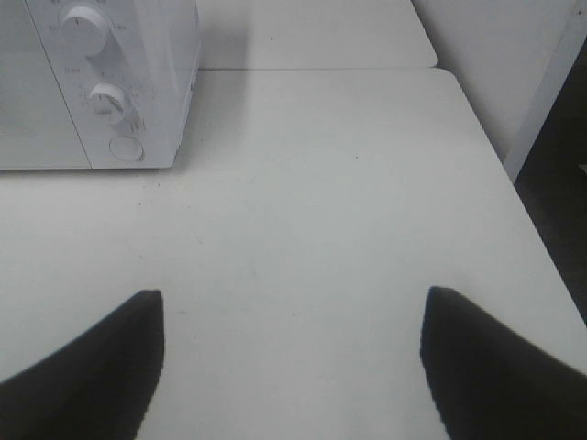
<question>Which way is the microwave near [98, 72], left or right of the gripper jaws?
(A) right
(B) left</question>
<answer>(B)</answer>
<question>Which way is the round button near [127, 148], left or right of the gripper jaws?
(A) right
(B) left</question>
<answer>(B)</answer>
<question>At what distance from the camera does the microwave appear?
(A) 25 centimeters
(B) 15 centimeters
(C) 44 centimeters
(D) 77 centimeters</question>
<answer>(C)</answer>
